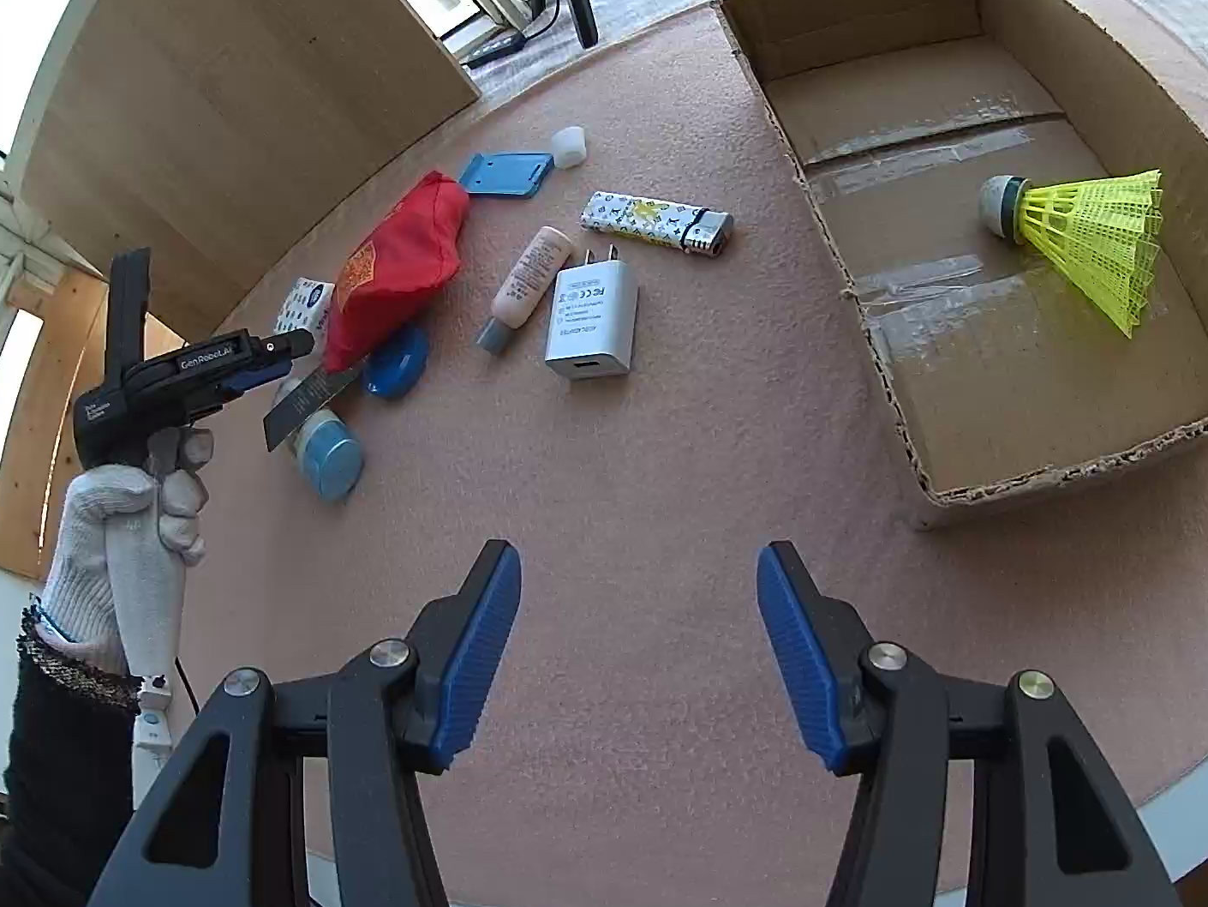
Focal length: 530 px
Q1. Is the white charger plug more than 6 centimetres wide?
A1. No.

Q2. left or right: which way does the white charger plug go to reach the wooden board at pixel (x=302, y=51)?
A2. Left.

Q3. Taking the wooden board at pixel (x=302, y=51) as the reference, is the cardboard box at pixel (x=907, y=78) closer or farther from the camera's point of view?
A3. Closer.

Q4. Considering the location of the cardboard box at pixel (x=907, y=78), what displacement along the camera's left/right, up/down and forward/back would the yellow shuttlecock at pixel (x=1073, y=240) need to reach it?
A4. Left 0.6 centimetres; up 12.0 centimetres; forward 8.5 centimetres.

